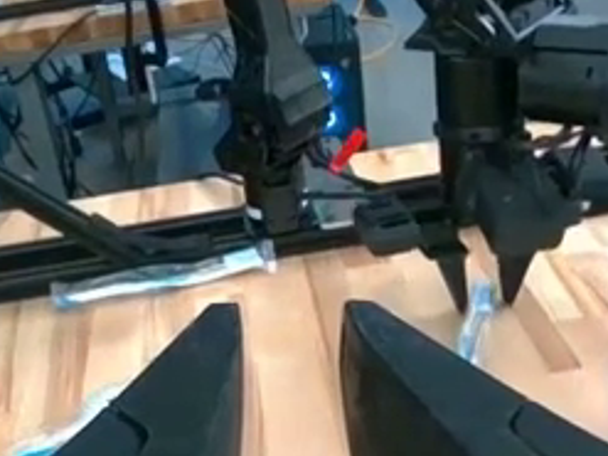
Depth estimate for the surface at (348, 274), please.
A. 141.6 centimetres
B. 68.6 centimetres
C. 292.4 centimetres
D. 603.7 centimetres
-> B
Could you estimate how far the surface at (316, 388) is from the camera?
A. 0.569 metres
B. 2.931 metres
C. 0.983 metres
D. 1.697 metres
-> A
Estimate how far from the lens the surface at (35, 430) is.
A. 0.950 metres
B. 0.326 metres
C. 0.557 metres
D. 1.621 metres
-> C
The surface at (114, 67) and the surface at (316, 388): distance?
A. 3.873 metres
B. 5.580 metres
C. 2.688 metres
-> C
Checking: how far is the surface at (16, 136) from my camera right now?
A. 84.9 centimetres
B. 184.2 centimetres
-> B
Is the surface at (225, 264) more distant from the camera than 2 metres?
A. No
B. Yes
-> A
